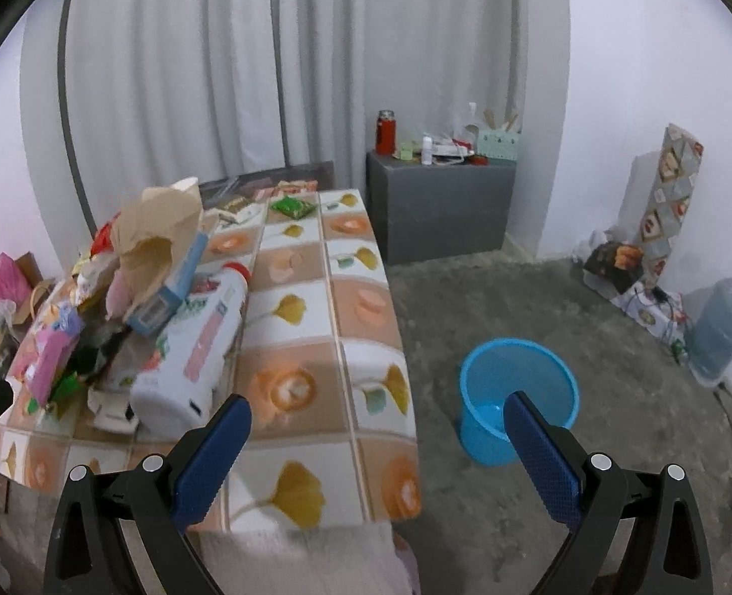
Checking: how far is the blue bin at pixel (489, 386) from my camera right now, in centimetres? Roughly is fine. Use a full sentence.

From where the picture was taken, the blue bin at pixel (489, 386) is about 65 centimeters away.

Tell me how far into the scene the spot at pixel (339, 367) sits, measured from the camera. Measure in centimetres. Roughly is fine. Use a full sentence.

The spot at pixel (339, 367) appears at a camera distance of 25 centimeters.

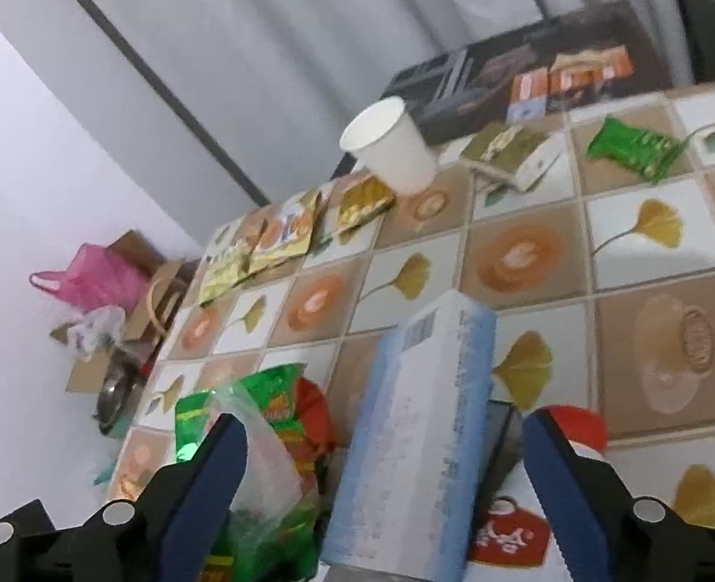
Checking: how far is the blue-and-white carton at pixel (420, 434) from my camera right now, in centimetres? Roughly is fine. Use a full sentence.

From where the picture was taken, the blue-and-white carton at pixel (420, 434) is about 17 centimeters away.

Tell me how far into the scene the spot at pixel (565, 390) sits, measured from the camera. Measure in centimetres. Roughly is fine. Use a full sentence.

The spot at pixel (565, 390) appears at a camera distance of 23 centimeters.

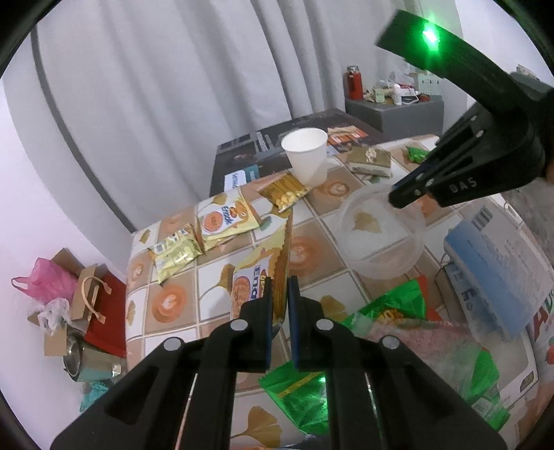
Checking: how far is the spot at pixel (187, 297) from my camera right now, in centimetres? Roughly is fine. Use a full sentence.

From where the picture was taken, the spot at pixel (187, 297) is about 27 centimeters away.

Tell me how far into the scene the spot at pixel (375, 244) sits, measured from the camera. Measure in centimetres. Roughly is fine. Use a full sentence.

The spot at pixel (375, 244) appears at a camera distance of 25 centimeters.

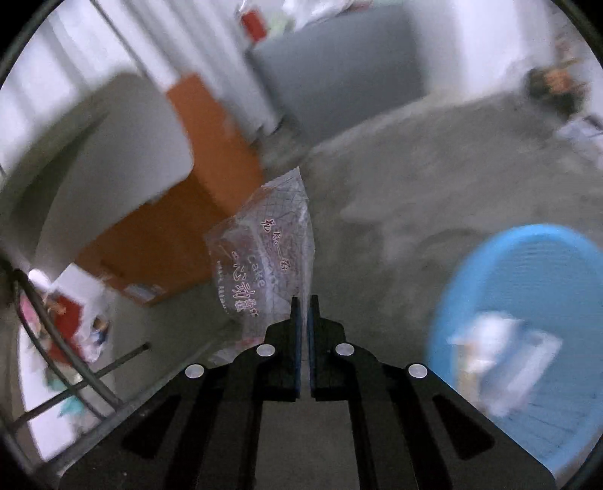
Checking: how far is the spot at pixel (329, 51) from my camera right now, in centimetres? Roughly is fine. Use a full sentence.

From where the picture was taken, the spot at pixel (329, 51) is about 51 centimeters away.

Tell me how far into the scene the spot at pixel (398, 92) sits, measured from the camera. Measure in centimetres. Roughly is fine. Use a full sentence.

The spot at pixel (398, 92) appears at a camera distance of 67 centimeters.

